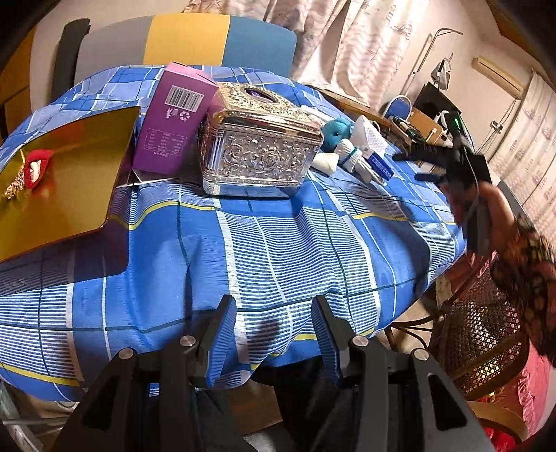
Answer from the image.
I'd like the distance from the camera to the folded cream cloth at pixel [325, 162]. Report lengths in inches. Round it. Looks like 13 in.
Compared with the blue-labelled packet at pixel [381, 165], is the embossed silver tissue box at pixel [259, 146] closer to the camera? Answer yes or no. yes
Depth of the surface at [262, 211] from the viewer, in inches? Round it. Around 9 in.
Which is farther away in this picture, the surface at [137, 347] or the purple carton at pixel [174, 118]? The purple carton at pixel [174, 118] lies farther out.
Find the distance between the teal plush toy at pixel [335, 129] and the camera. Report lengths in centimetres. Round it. 38 cm or so.
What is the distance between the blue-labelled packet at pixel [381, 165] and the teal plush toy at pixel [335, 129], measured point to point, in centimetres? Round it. Close to 12 cm.
